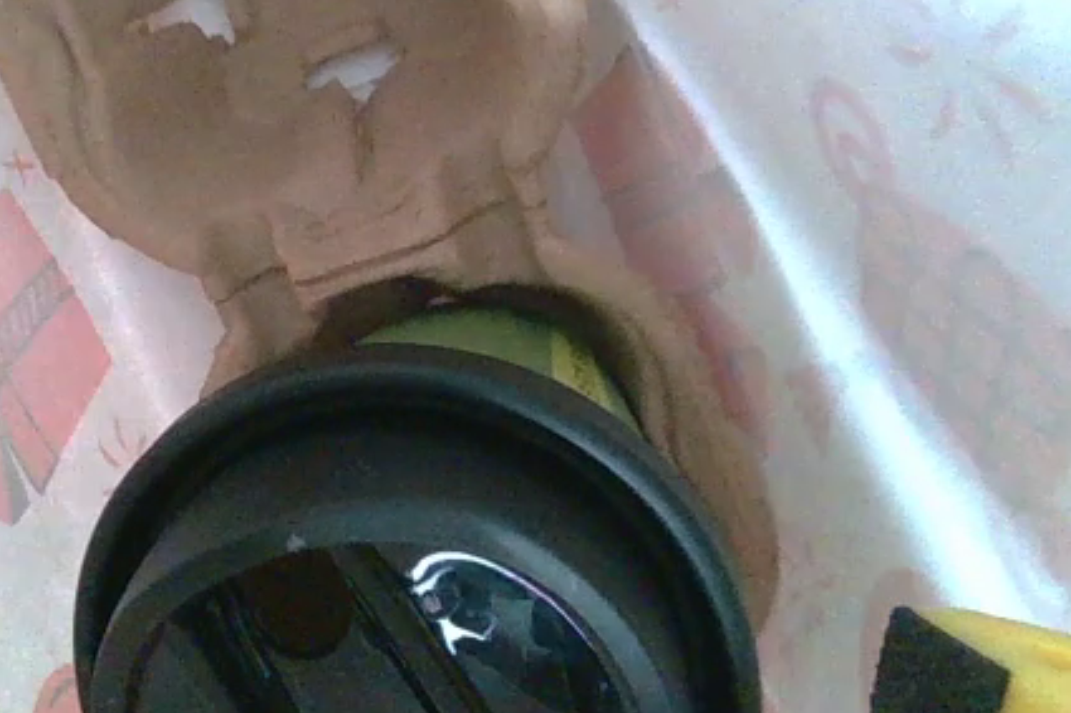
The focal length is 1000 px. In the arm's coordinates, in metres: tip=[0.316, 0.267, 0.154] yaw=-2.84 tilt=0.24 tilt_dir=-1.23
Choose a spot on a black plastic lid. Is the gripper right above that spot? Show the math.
Black plastic lid: at (414, 626)
Spot straight below the gripper: (402, 601)
Offset right in the picture ≈ 0.002 m
Offset up in the picture ≈ -0.004 m
Picture right, in the arm's axes = (cos(yaw), sin(yaw)) = (cos(-2.84), sin(-2.84)) = (-0.955, -0.297)
Picture up, in the arm's axes = (-sin(yaw), cos(yaw)) = (0.297, -0.955)
Move = offset right × picture right + offset up × picture up = 0.002 × (-0.955, -0.297) + (-0.004) × (0.297, -0.955) = (-0.003, 0.003) m
Target = tip + move = (0.316, 0.267) + (-0.003, 0.003) = (0.313, 0.270) m
Length of the move = √((-0.003)² + 0.003²) = 0.004 m
Lined up (within 0.02 m)? 0.004 < 0.02, so yes
